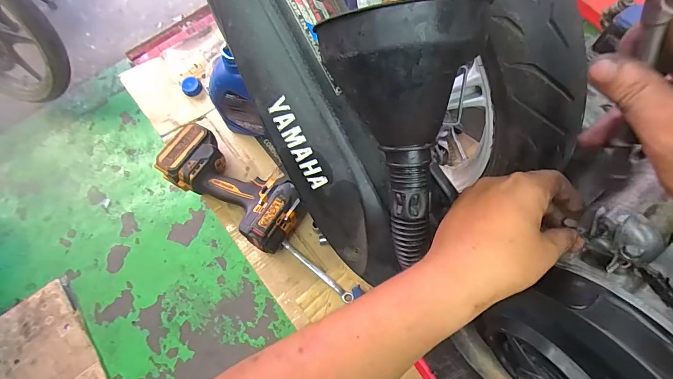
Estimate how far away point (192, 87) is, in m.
0.773
